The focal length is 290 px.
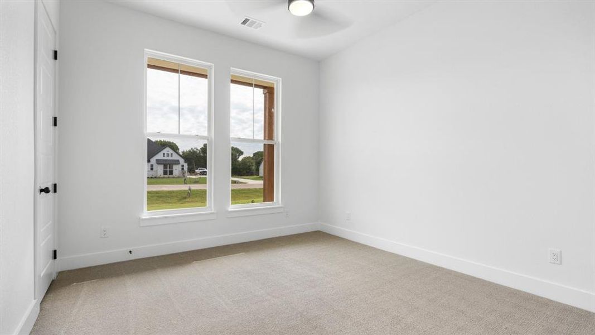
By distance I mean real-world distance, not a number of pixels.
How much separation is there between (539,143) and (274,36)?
3.34m

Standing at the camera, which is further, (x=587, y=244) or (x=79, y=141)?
(x=79, y=141)

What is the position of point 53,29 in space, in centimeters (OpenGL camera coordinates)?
(-235, 132, -283)

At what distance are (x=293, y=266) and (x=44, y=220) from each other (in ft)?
7.66

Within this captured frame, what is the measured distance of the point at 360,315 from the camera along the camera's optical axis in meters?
2.17

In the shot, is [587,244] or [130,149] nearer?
[587,244]

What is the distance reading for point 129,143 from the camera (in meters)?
3.46

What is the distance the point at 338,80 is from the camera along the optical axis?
4766mm

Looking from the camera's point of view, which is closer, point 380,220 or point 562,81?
point 562,81

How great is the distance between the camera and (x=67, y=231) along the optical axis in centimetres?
310

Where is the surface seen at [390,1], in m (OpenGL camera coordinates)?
(1.04, 1.87, -3.31)

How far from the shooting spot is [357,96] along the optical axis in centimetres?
440

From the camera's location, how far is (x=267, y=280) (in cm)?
285

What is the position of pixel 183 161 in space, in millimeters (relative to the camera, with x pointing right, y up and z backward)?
(-1523, 85, -3914)

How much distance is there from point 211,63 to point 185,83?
1.47ft

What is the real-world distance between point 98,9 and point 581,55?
4.65 metres

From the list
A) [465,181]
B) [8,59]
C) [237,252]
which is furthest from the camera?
[237,252]

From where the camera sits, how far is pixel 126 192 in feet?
11.3

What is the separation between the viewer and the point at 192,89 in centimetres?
398

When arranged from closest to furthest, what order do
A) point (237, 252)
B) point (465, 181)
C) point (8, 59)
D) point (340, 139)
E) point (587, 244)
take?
point (8, 59), point (587, 244), point (465, 181), point (237, 252), point (340, 139)

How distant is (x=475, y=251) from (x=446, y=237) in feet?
1.05

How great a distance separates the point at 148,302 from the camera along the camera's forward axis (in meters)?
2.36

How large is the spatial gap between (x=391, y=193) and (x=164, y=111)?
3139mm
